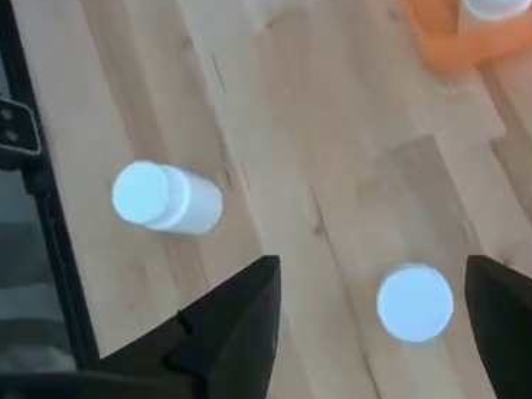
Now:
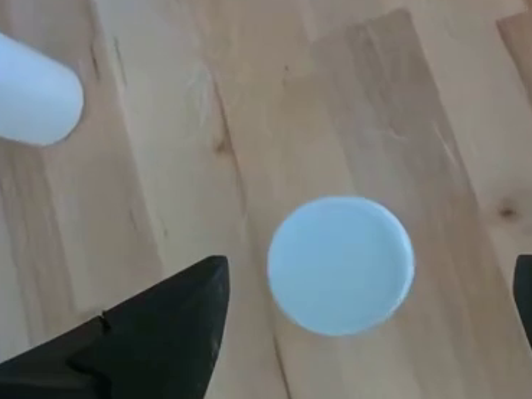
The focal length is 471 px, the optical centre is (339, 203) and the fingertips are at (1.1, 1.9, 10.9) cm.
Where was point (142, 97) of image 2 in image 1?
[262, 199]
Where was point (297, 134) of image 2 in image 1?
[368, 219]
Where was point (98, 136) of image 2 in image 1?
[235, 226]
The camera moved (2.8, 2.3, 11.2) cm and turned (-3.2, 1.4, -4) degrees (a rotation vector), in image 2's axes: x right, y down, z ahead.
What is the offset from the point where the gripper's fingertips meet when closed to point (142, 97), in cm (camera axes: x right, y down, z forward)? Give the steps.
Same point in image 1: (262, 199)
Lens distortion: small
With the camera's turn undone = (262, 199) rotated by (3.2, -1.4, 4) degrees = (251, 167)
Shift in x = 251 - 142 = 109 px
Pixels from centre = 251 - 339 = -88 px
Depth = (focal length · move right - pixels from centre · move ahead) / shift = (471 · 2.8 - (-88) · 11.2) / 109 = (1318.8 - (-985.6)) / 109 = 2304.4 / 109 = 21.1 cm
Right of the camera = (x - centre x) · depth / focal length = (142 - 339) · 21.1 / 471 = -8.8 cm
Down from the camera = (y - centre y) · depth / focal length = (97 - 203) · 21.1 / 471 = -4.7 cm
Offset = (right, down, depth) - fingertips = (-8.8, -4.7, 21.1) - (1.1, 1.9, 10.9) = (-9.9, -6.6, 10.2) cm
Would the fingertips close on that exact spot? no
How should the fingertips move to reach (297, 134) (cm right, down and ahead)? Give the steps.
Same point in image 1: (368, 219)
Lens distortion: small
With the camera's turn undone = (368, 219) rotated by (3.2, -1.4, 4) degrees = (356, 194)
Shift in y = 194 - 134 = 60 px
Pixels from centre = 194 - 203 = -9 px
Depth = (focal length · move down - pixels from centre · move ahead) / shift = (471 · 2.3 - (-9) · 11.2) / 60 = (1083.3 - (-100.8)) / 60 = 1184.1 / 60 = 19.7 cm
Right of the camera = (x - centre x) · depth / focal length = (297 - 339) · 19.7 / 471 = -1.8 cm
Down from the camera = (y - centre y) · depth / focal length = (134 - 203) · 19.7 / 471 = -2.9 cm
Offset = (right, down, depth) - fingertips = (-1.8, -2.9, 19.7) - (1.1, 1.9, 10.9) = (-2.9, -4.8, 8.8) cm
Would the fingertips close on that exact spot? no
